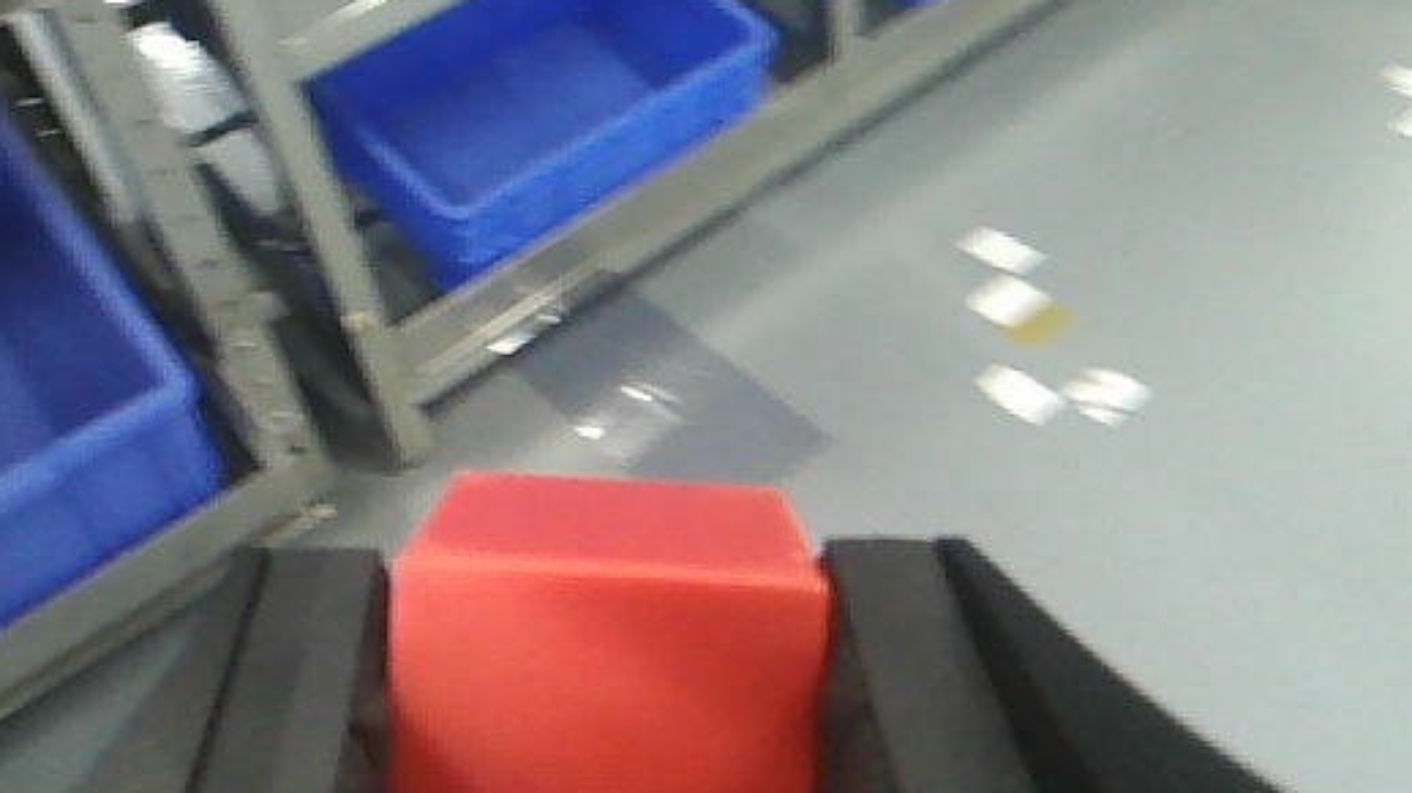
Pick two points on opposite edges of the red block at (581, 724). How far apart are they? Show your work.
True size ≈ 3.5 cm
Opposite edges: (390, 719), (818, 732)
Apparent size = sqrt((818 - 390)^2 + (732 - 719)^2) = 428 px
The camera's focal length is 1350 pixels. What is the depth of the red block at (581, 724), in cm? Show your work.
Depth = focal length * true size / apparent size = 1350 * 3.5 / 428 = 11.0 cm
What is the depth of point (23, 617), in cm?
113.1
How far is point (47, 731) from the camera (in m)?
1.242
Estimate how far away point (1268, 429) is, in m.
1.248
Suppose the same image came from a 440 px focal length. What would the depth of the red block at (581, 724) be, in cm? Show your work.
Depth = focal length * true size / apparent size = 440 * 3.5 / 428 = 3.6 cm
